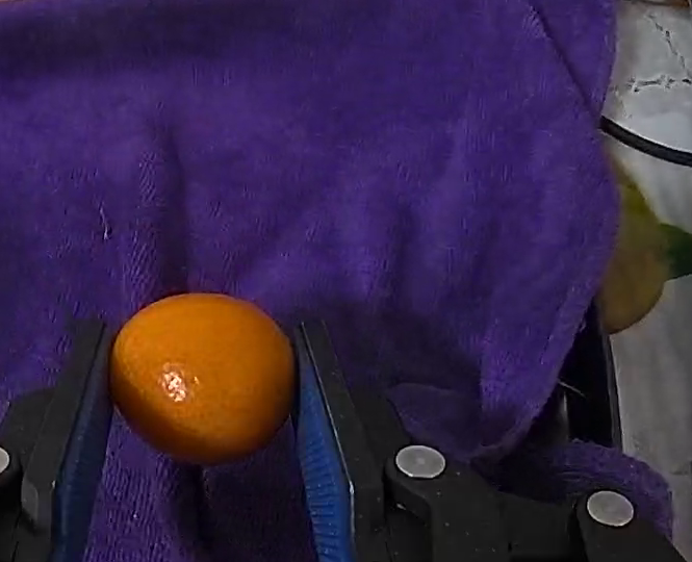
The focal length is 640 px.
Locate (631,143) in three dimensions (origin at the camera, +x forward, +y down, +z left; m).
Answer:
(0.183, -0.038, -0.090)

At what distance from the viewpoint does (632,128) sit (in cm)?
18.7

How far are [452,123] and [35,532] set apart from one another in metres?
0.144

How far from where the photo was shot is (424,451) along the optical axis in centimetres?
8.6

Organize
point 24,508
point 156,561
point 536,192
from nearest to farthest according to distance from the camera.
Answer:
point 24,508 < point 156,561 < point 536,192

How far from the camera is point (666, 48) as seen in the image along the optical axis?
0.205 meters

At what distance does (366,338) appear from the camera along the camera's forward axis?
147mm

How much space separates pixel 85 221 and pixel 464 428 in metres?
0.118

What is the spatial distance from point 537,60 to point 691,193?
67 millimetres

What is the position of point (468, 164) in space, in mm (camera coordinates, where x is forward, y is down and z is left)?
(162, -29, -32)

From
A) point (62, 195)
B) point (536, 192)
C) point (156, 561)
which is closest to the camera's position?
point (156, 561)

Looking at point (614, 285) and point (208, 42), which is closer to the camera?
point (614, 285)

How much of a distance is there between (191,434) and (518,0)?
5.59 inches

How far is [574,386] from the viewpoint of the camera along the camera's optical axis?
0.116 meters

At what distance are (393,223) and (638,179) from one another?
79mm

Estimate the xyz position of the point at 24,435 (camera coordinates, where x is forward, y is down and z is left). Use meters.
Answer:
(0.081, 0.024, 0.044)

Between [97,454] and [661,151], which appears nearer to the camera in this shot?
[97,454]

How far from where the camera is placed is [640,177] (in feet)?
0.585

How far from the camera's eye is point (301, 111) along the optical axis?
0.619 ft

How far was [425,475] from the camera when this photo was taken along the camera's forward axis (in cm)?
8.1

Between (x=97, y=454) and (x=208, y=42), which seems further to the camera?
(x=208, y=42)

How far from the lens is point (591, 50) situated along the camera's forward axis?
0.559 ft
